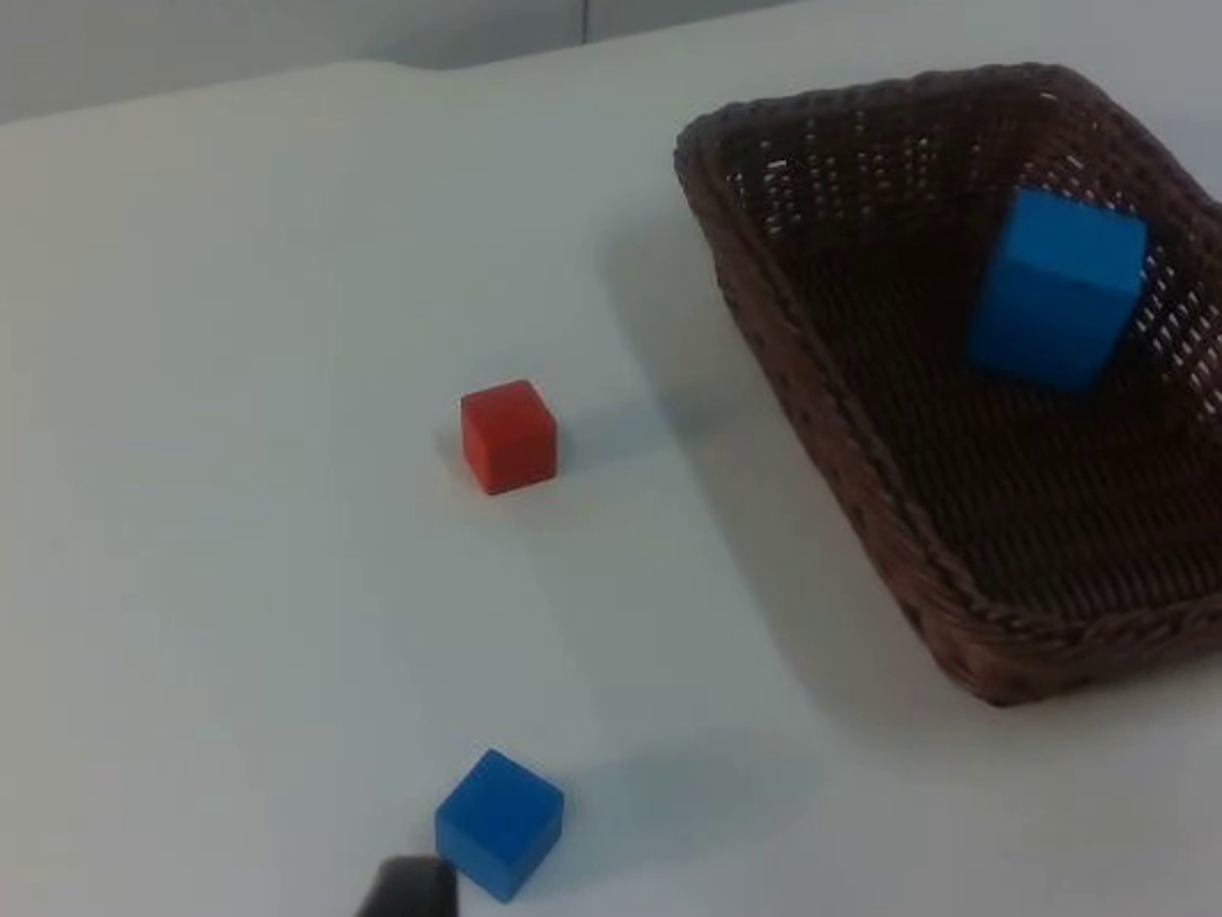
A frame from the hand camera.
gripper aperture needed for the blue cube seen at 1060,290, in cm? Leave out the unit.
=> 5.5
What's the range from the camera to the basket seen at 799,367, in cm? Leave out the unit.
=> 49.5
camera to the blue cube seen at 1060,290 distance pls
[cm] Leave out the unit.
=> 52.8
